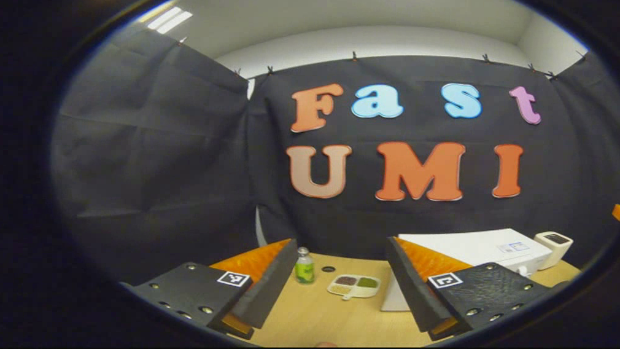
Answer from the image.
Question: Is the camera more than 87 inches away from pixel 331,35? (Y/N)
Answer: N

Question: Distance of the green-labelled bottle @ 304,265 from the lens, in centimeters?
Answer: approximately 65.2 centimeters

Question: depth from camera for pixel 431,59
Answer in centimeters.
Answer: approximately 67.8 centimeters

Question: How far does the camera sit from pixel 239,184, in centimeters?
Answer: approximately 107.8 centimeters

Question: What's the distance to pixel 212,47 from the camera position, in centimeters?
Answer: approximately 145.9 centimeters

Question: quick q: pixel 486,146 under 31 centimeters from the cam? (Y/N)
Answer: N

